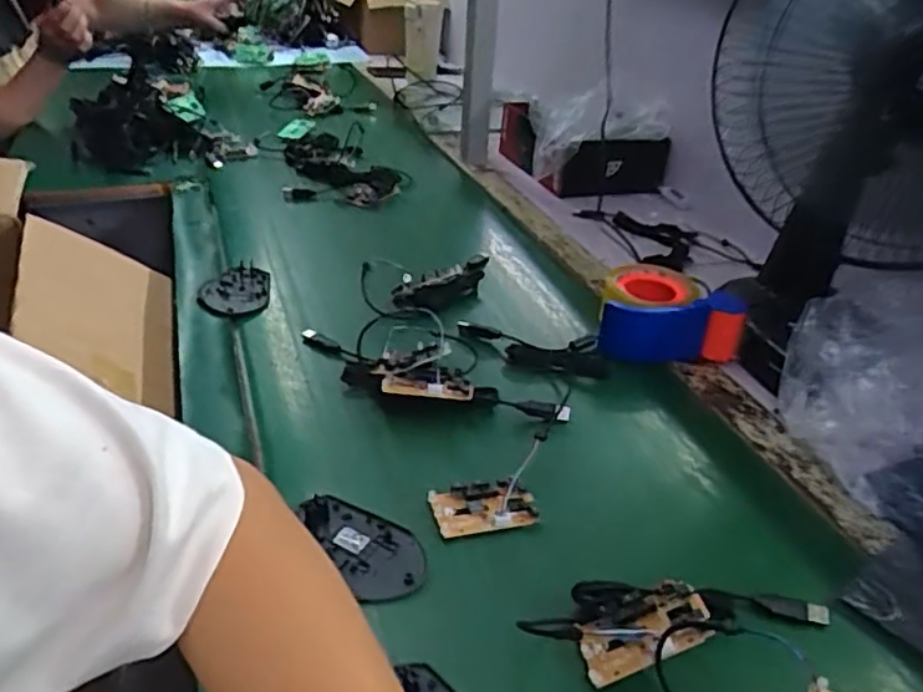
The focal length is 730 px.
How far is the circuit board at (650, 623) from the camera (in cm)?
44.1
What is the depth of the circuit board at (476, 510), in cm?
54.8
